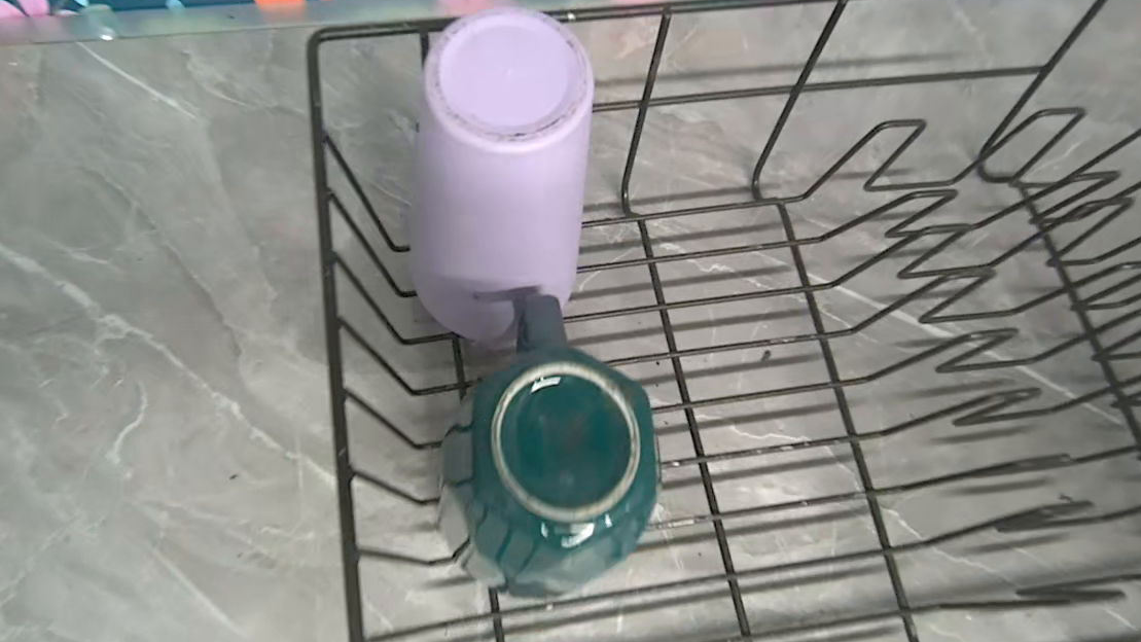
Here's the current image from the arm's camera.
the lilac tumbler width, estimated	6.4 cm.
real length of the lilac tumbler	14.3 cm.
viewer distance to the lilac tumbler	23.7 cm.
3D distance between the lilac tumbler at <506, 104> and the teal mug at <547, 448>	11.1 cm.
